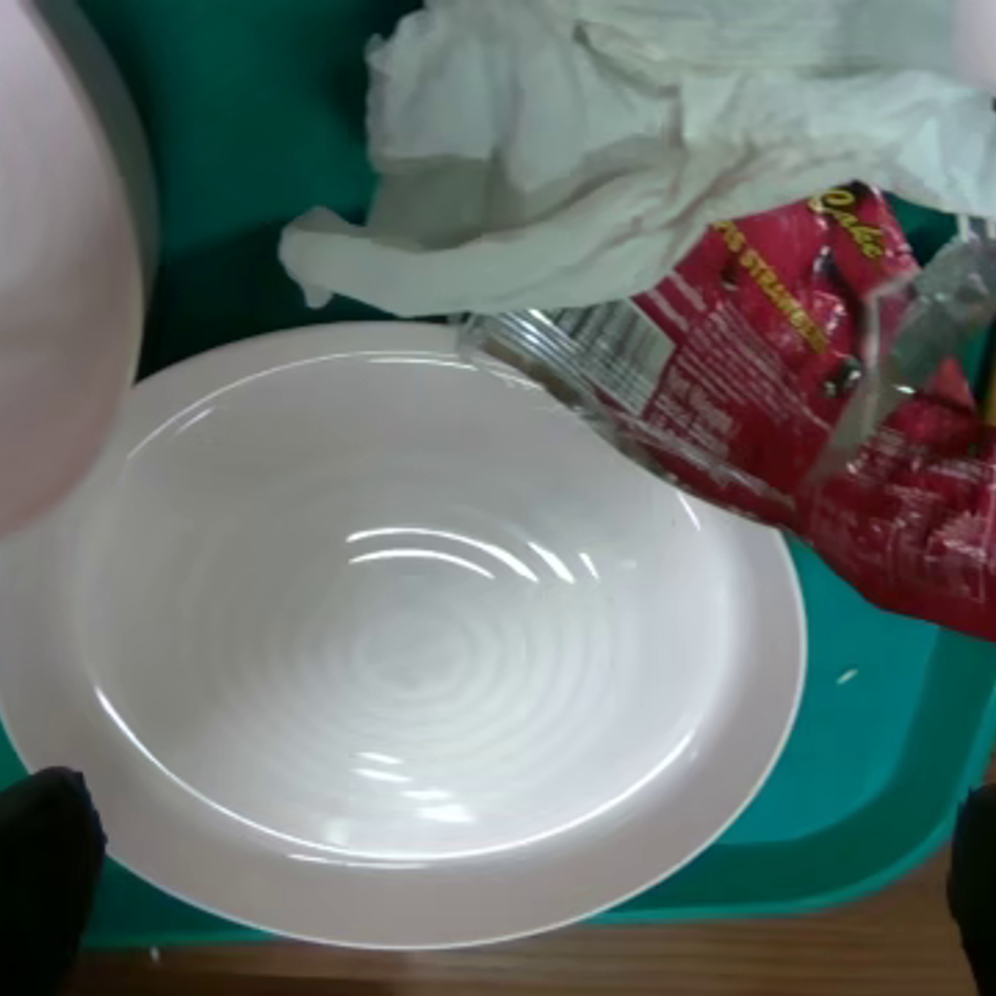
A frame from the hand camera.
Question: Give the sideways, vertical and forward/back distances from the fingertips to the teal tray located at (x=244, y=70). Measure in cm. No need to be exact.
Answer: Left 5 centimeters; up 7 centimeters; forward 11 centimeters

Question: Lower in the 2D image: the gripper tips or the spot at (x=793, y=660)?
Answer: The gripper tips

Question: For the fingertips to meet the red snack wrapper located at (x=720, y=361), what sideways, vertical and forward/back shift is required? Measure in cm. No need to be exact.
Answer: Right 4 centimeters; up 2 centimeters; forward 10 centimeters

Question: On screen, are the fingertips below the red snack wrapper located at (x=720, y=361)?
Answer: Yes

